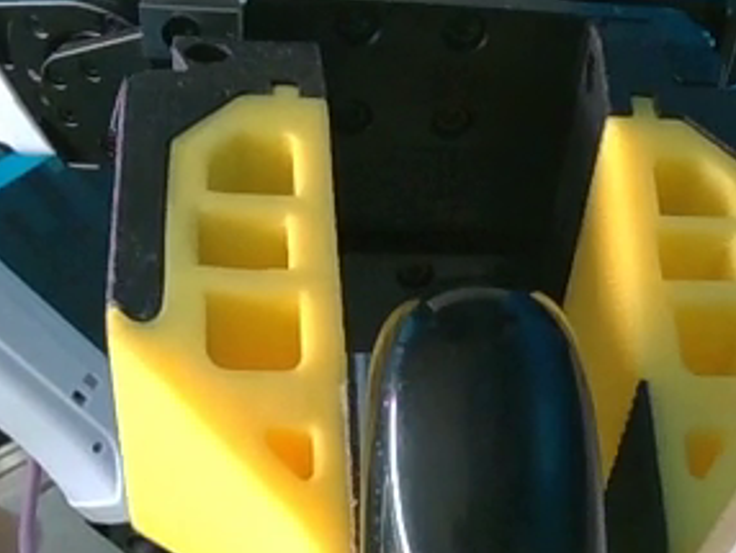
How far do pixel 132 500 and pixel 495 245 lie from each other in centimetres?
7.6

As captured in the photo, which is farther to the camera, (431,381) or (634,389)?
(634,389)

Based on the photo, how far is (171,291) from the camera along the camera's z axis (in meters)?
0.115

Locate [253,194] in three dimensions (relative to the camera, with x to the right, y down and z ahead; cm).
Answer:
(-1.4, -1.0, 12.5)

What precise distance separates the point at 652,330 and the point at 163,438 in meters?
0.057

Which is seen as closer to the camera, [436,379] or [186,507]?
[436,379]

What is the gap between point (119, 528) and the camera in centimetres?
54.9

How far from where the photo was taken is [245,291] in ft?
0.380

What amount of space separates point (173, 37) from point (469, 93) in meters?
0.044

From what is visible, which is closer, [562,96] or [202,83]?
[202,83]

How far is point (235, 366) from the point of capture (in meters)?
0.118

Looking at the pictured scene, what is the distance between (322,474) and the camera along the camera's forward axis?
0.105 m

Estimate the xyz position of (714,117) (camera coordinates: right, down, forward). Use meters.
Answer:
(0.048, -0.022, 0.137)

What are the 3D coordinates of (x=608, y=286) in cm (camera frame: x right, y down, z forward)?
(3.1, 0.1, 12.9)

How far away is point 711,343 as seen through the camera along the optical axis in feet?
0.403

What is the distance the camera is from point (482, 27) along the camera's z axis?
0.148 meters

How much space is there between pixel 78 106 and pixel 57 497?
0.670 meters

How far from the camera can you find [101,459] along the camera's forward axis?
52.2 centimetres

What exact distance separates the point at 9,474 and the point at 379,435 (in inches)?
37.70

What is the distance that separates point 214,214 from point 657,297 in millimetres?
54

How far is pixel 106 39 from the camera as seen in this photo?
10.66 inches

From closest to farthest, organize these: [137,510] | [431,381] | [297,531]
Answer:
[431,381] < [297,531] < [137,510]

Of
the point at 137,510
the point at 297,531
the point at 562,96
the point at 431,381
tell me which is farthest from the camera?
the point at 562,96
